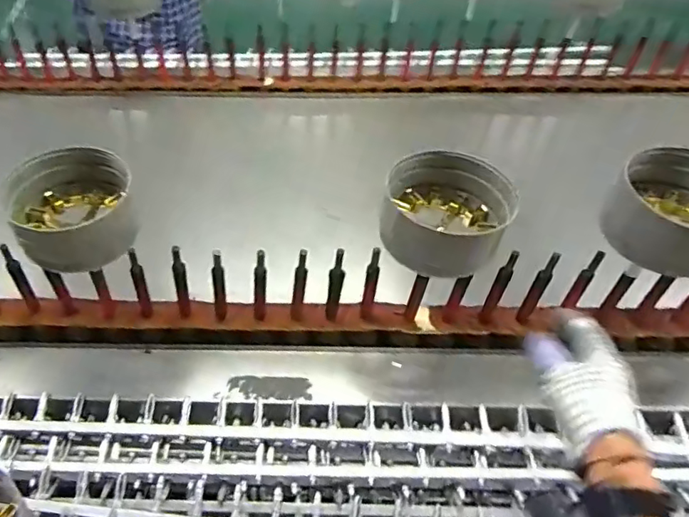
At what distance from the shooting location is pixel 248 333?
0.753 metres

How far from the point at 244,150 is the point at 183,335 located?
2.046 ft

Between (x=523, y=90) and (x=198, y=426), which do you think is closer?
(x=198, y=426)

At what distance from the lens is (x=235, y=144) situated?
1.244 metres

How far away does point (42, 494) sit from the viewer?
59.0 cm

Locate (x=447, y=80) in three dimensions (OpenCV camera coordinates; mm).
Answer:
(213, -380, 1230)

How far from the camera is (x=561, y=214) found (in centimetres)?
136.6

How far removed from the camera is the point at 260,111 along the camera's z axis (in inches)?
47.95

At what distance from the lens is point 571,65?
1257 mm

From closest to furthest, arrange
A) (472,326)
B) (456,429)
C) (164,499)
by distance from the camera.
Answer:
(164,499) < (456,429) < (472,326)

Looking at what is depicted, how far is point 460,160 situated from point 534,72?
0.758 metres

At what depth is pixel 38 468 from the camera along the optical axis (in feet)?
2.008

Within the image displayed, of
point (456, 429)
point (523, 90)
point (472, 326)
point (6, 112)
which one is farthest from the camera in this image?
point (523, 90)

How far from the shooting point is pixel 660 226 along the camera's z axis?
2.044 ft

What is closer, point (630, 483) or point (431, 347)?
point (630, 483)

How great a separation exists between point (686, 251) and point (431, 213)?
0.266 meters

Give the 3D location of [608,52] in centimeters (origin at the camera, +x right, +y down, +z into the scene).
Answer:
(54.9, -43.5, 126.2)

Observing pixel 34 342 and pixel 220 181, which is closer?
pixel 34 342

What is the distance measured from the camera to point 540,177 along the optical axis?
134.1 cm

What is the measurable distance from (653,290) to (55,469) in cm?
78.5

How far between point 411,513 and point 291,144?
0.853 meters

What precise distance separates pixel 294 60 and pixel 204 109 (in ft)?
0.749

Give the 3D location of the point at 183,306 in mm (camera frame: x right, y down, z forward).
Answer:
(-220, 66, 708)
